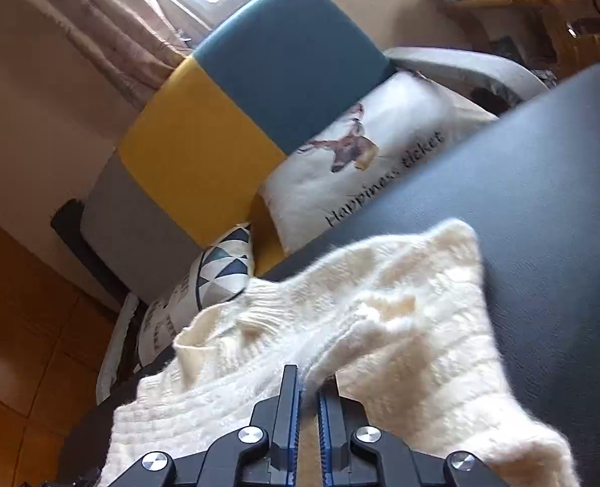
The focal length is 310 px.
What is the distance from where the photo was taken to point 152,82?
850 millimetres

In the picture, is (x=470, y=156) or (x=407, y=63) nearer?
(x=470, y=156)

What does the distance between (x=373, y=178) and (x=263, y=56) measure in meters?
0.463

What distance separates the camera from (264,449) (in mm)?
69

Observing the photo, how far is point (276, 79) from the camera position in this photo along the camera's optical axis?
2.425ft

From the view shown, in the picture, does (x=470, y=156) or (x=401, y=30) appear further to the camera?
(x=401, y=30)

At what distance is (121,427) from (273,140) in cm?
73.7

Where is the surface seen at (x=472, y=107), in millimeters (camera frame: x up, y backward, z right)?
(282, -506, 332)

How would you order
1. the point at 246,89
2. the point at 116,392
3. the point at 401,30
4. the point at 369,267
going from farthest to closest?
the point at 401,30, the point at 246,89, the point at 116,392, the point at 369,267

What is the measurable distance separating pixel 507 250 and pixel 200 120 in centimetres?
81.9

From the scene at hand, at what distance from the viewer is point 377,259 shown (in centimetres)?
22.2

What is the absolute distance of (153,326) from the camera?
816 mm

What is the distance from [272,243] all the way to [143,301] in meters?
0.617

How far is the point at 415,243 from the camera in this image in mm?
194

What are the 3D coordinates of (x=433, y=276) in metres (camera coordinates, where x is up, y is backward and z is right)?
(-0.018, -0.175, 0.080)

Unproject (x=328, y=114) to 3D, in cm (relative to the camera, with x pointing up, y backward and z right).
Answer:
(34.3, -76.9, 7.2)

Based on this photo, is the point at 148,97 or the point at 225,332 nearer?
the point at 225,332

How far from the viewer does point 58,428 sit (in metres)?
0.825

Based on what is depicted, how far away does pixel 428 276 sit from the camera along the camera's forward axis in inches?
6.97

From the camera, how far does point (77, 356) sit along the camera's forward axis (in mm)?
1135

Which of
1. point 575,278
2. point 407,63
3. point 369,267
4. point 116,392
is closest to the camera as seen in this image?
point 575,278

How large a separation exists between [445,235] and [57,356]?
5.135 feet

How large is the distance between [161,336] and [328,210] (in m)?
0.557
